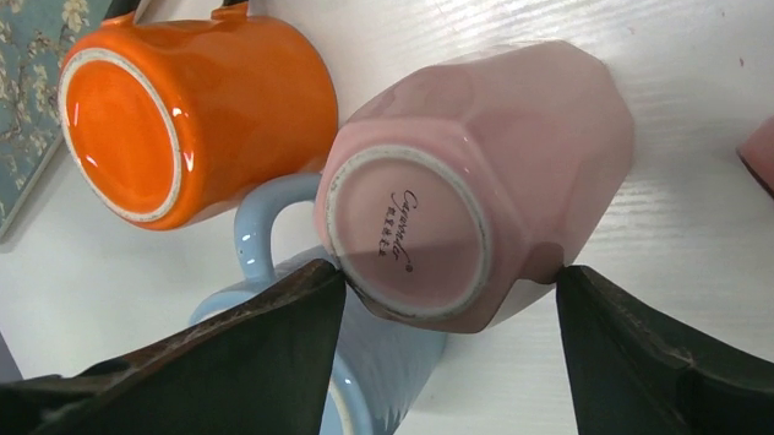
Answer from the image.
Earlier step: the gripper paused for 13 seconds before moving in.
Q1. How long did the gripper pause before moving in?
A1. It paused for 13 seconds.

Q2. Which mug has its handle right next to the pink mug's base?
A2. The light blue mug

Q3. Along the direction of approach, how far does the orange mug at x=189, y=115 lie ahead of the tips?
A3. approximately 0.068 m

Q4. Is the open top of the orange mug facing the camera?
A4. No, its base is facing the camera.

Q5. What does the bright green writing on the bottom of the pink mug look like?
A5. The writing is dark, not green

